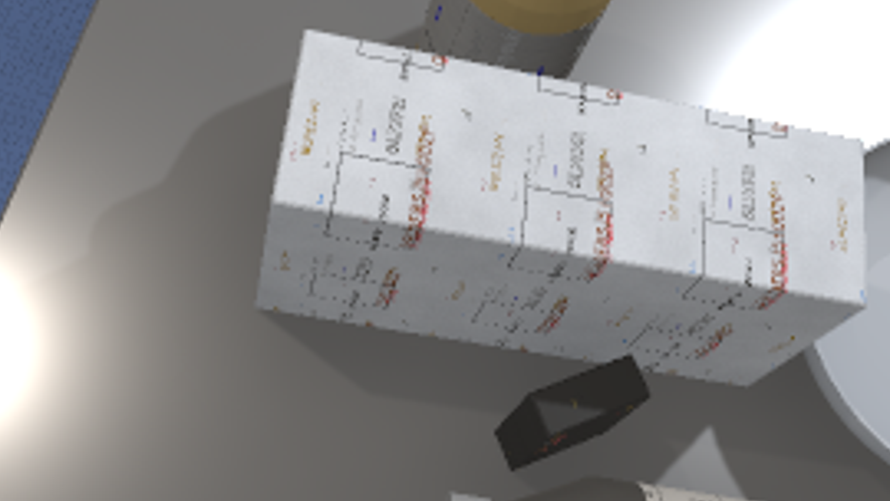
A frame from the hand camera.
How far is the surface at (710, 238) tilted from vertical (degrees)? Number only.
90
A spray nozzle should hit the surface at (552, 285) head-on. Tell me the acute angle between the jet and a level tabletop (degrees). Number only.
0
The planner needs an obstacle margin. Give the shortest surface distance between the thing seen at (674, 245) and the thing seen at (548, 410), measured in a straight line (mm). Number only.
12
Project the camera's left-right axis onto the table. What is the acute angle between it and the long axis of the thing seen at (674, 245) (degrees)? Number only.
7
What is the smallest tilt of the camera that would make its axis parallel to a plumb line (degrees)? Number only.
23
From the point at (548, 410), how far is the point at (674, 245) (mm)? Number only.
67
